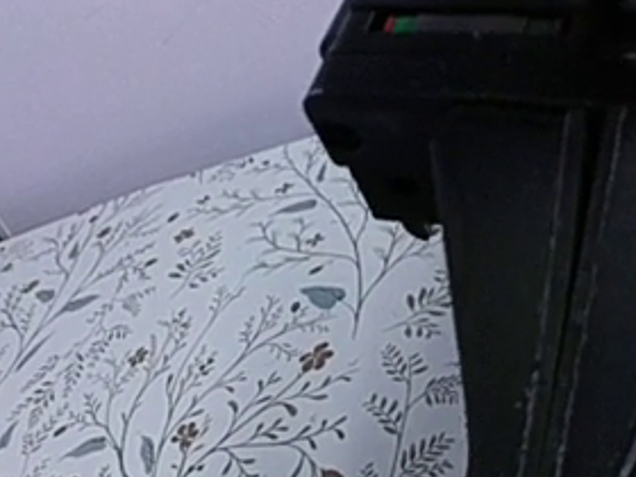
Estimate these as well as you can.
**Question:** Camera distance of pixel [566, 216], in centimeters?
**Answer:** ~9.7 centimeters

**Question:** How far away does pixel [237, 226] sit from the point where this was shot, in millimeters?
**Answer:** ~531 millimeters

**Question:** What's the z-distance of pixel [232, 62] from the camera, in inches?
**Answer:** ~25.0 inches

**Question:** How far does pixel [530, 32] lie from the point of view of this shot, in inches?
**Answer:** ~4.5 inches

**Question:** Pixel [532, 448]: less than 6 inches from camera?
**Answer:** yep

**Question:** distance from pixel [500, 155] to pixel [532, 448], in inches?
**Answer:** ~1.6 inches

